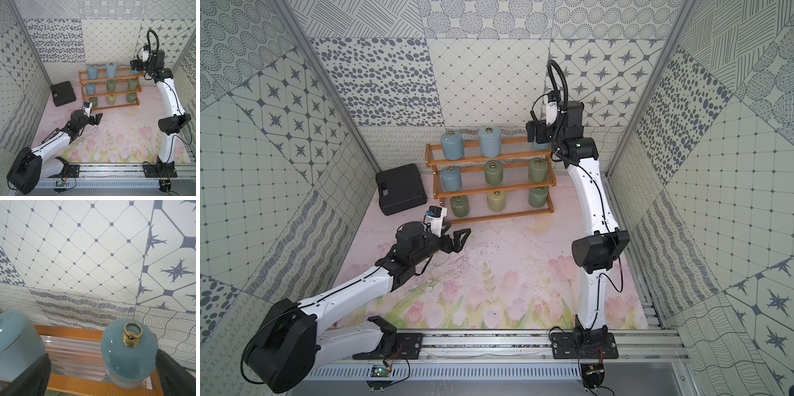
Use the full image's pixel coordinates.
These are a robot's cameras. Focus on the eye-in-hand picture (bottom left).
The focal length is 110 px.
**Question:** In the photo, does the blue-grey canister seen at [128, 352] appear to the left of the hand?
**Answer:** no

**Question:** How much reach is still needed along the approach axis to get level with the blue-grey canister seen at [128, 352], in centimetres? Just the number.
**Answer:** 2.5

